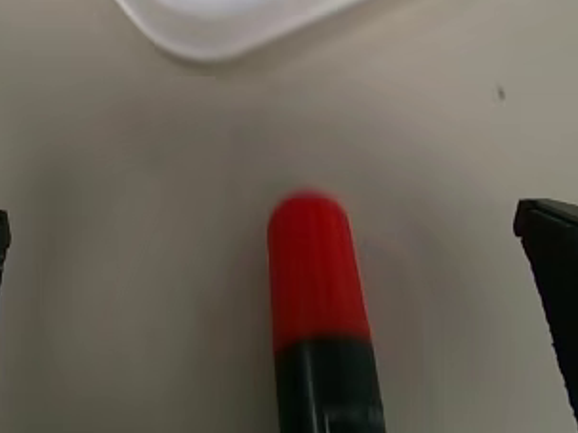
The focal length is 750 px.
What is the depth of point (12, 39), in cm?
20.4
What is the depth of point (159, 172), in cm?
17.7
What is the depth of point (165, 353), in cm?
14.9
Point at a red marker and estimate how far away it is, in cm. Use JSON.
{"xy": [329, 395], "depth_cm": 13.1}
